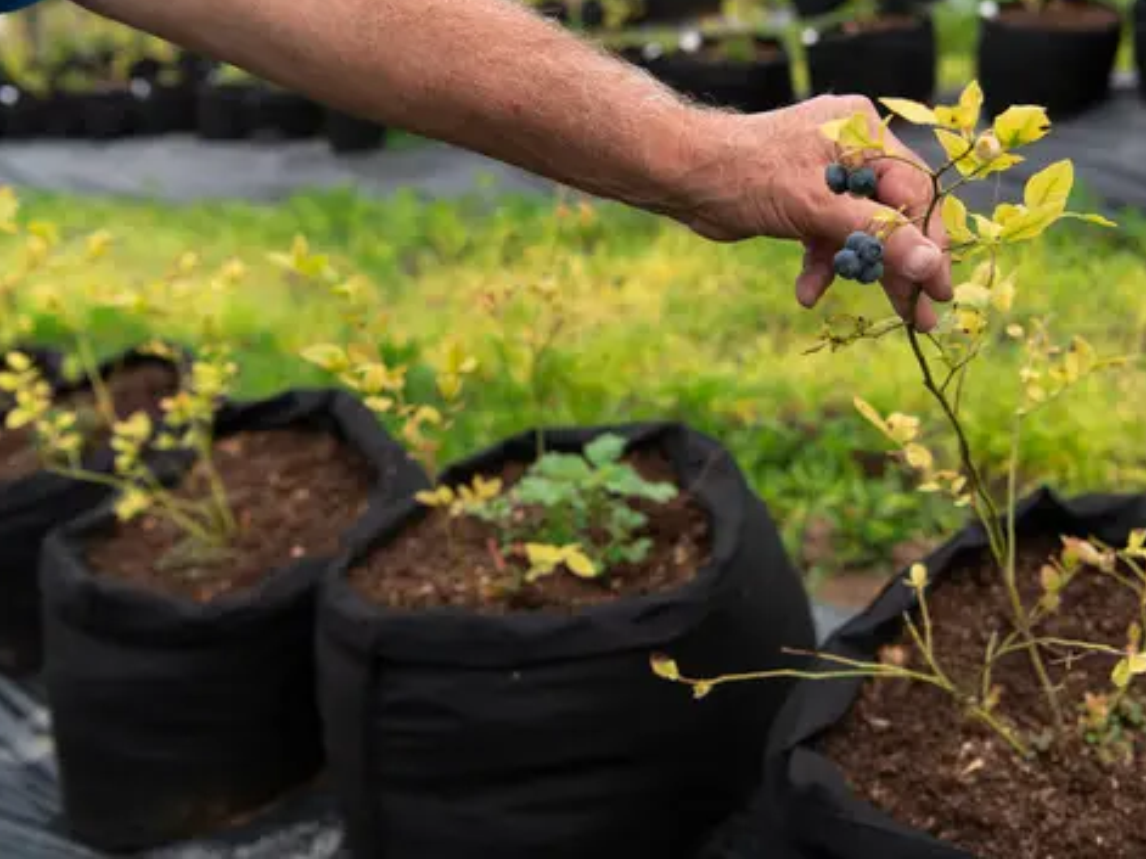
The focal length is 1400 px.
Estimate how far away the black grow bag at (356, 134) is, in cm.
548.0
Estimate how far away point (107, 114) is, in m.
7.047
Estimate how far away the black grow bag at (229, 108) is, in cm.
610.5
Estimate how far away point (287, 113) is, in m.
5.922
